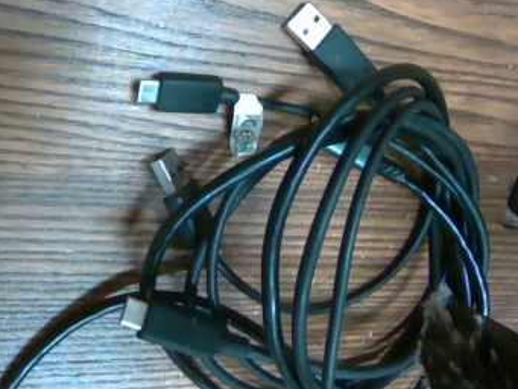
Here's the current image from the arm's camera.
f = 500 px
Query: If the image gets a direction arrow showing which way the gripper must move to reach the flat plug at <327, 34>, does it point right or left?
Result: right
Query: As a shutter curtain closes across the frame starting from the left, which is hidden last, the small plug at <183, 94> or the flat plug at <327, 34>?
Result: the flat plug
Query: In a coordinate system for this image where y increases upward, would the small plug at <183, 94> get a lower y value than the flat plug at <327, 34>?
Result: yes
